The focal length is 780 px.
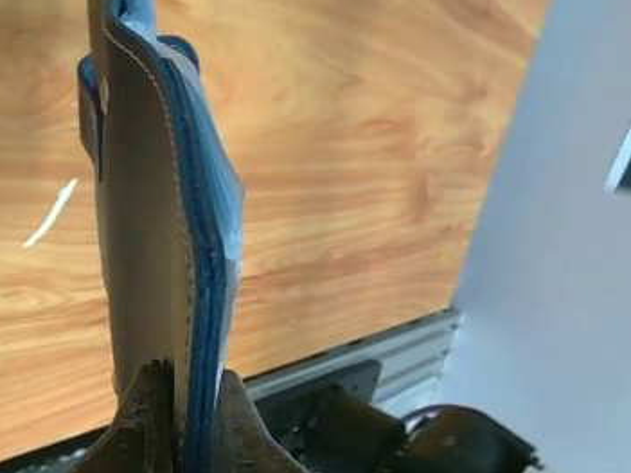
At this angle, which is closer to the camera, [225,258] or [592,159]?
[225,258]

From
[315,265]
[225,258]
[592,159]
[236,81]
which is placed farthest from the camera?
[592,159]

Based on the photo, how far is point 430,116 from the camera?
23.21 inches

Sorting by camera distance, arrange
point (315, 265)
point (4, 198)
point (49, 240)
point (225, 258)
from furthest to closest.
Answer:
1. point (315, 265)
2. point (49, 240)
3. point (4, 198)
4. point (225, 258)

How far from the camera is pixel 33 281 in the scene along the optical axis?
0.296 meters

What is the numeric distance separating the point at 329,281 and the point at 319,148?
0.365ft

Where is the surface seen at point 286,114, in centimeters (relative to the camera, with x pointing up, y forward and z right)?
(6.4, 42.1, -1.7)

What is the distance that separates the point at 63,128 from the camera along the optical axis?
28.7cm

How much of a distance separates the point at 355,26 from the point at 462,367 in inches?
19.33

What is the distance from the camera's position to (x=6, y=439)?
1.018 ft

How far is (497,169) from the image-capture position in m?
0.801

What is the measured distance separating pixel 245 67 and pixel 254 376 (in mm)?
211

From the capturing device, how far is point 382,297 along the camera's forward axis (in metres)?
0.632

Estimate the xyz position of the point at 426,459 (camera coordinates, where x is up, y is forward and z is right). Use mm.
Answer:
(-142, 499, 69)

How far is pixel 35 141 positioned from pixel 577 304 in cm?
62.7

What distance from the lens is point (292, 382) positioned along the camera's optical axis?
0.535 m

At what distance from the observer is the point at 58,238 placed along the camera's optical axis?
30.1 centimetres

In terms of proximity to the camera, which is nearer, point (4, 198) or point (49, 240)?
point (4, 198)

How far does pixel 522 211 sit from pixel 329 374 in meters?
0.312

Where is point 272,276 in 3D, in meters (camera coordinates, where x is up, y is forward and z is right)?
(-0.024, 0.463, -0.027)

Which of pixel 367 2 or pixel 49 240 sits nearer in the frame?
pixel 49 240

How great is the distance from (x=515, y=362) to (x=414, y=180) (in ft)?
0.998

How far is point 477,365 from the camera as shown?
84.2cm
